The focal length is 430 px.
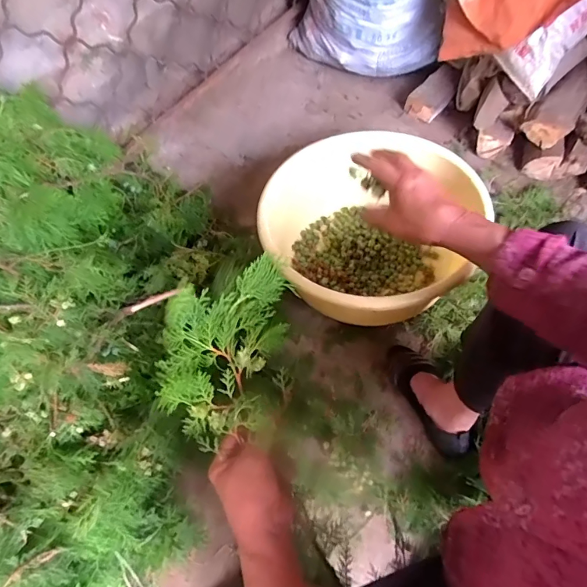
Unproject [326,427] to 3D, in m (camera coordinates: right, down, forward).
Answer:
(0.062, 0.247, 0.774)

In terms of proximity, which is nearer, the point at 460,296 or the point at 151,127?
the point at 460,296

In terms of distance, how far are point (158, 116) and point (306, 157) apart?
1.650 ft

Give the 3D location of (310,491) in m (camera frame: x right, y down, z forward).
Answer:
(0.030, 0.355, 0.748)

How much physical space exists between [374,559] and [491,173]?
925 millimetres

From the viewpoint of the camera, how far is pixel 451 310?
2.897ft

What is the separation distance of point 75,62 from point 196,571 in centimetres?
115.7

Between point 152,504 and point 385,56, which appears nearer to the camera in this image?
point 152,504

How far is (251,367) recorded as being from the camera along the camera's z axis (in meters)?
0.417

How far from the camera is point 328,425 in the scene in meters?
0.776

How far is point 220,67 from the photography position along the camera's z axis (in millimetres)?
1335

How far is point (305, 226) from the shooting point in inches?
42.51

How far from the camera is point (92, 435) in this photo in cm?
71.6

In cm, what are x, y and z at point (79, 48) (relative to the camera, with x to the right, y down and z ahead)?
(-51.5, -59.1, 105.1)

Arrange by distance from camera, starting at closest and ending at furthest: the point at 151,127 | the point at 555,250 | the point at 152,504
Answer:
the point at 555,250, the point at 152,504, the point at 151,127

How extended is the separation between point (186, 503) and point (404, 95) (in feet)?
4.044

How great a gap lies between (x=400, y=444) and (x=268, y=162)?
0.805m

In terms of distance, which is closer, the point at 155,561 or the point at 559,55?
the point at 155,561

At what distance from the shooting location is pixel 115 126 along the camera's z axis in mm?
1234

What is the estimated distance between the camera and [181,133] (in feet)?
4.095

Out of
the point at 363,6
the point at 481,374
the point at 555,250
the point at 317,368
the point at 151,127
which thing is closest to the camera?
the point at 555,250

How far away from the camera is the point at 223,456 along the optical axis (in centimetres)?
39.5

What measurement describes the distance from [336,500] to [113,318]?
51.9cm
